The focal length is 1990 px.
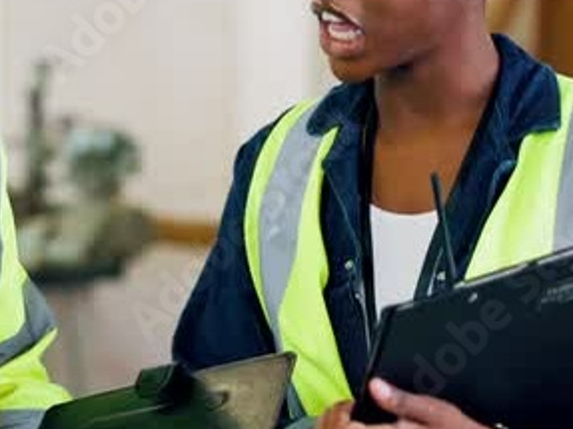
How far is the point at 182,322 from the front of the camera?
6.46 feet

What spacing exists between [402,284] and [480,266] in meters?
0.09

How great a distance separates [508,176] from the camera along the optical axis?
1.81 metres

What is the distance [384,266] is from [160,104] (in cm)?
490

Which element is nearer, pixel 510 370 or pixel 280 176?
pixel 510 370

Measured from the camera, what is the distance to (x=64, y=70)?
21.7 feet

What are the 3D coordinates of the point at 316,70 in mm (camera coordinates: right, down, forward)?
(82, -399, 5572)

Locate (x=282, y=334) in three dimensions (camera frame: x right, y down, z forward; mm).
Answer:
(-4, 110, 1857)

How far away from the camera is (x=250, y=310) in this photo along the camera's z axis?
1924 mm

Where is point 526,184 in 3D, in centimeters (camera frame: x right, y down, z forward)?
(21, -3, 180)

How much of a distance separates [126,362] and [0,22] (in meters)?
1.22

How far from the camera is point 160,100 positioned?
22.0ft

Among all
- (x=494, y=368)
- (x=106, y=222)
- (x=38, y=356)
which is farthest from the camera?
(x=106, y=222)

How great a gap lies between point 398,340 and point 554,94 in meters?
0.42

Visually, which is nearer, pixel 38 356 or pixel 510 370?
pixel 510 370

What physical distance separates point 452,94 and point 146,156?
16.0 feet

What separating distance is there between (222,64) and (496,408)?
5089 mm

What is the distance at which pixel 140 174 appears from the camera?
6677 mm

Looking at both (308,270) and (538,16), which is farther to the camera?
(538,16)

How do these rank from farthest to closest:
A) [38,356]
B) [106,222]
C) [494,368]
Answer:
[106,222] → [38,356] → [494,368]

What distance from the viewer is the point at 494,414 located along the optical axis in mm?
1652

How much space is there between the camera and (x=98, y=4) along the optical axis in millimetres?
6585

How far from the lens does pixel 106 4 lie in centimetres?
658
